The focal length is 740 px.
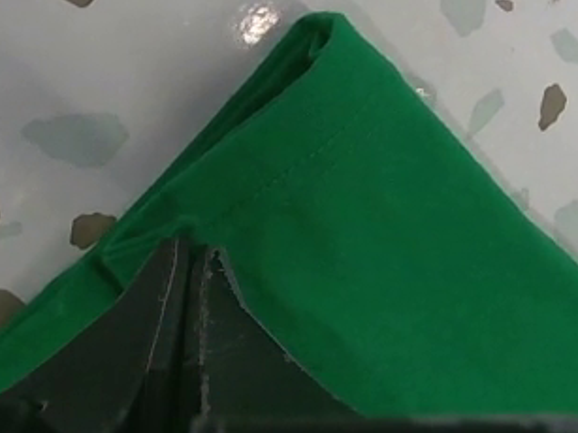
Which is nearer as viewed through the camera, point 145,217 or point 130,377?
point 130,377

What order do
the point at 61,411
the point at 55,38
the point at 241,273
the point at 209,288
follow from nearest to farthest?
1. the point at 61,411
2. the point at 209,288
3. the point at 55,38
4. the point at 241,273

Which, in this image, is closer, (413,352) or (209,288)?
(209,288)

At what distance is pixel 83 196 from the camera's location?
0.594 feet

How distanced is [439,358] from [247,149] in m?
0.08

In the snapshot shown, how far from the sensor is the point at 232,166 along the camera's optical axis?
186mm

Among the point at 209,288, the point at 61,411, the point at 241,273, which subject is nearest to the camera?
the point at 61,411

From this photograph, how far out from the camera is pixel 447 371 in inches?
8.45

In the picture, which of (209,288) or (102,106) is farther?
(102,106)

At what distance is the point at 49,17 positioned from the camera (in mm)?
167

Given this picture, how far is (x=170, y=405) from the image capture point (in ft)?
0.26

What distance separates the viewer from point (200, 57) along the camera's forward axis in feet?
0.58

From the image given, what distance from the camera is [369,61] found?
18.4 centimetres

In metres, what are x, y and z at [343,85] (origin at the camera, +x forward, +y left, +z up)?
(0.185, -0.014, 0.033)

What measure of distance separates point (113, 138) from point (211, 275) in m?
0.07

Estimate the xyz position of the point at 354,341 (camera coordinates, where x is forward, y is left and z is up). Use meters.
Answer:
(0.206, -0.017, -0.034)

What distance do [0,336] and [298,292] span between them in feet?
0.25

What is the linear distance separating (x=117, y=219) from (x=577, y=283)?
129mm

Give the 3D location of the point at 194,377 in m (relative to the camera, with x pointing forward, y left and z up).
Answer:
(0.083, 0.011, -0.018)

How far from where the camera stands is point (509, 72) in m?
0.20

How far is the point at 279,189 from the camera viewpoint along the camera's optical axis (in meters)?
0.19

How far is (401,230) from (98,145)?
0.08 meters

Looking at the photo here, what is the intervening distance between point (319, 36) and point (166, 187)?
0.05m
